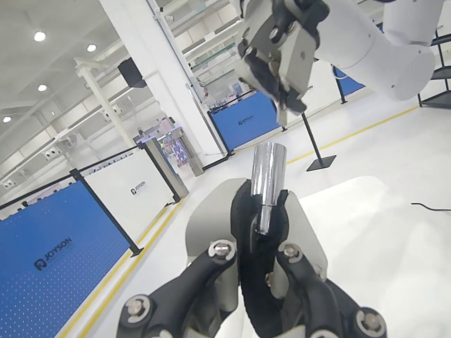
[request] Is the chrome cylinder small enough across to fit a 3 cm opening? (yes/no)
[reply] yes
